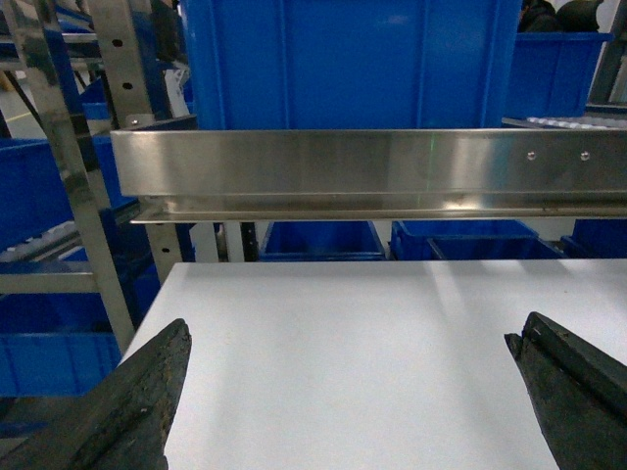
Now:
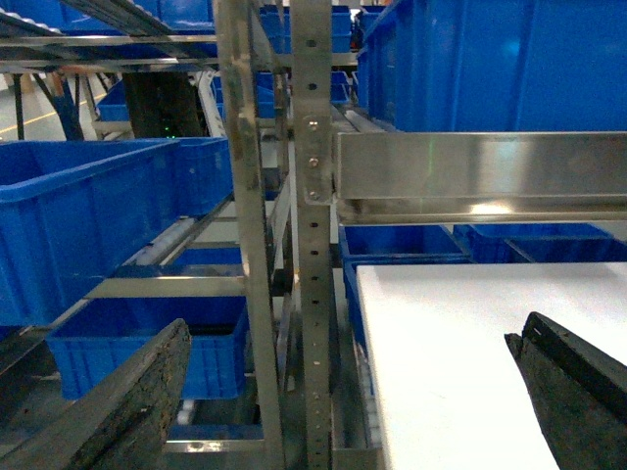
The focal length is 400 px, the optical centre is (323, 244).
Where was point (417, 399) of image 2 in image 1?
hidden
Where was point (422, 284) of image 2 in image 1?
[230, 281]
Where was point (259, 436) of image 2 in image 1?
hidden
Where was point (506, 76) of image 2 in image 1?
[270, 76]
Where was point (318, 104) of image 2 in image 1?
[137, 103]
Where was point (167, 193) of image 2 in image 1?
[53, 191]
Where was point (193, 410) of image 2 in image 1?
hidden
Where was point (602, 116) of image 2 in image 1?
[375, 114]
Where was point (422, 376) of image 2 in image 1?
hidden
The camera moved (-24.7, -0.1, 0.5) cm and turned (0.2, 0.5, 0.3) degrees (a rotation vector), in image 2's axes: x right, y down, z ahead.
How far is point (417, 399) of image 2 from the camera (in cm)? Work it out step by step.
In image 1: hidden, so can't triangulate
Depth by eye ≈ 35.2 cm
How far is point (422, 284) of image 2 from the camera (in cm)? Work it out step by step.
In image 1: (230, 281)
Lens distortion: small
Without the rotation = (230, 281) rotated by (-0.2, -0.5, -0.3) degrees = (226, 283)
Shift in x = 226 − 422 = -196 px
Pixels from centre = 226 − 323 = -97 px
Depth = (focal length × move right − pixels from centre × move ahead) / shift = (400 × (-24.7) − (-97) × 0.5) / (-196) = (-9880 − (-48.5)) / (-196) = -9831.5 / (-196) = 50.2 cm
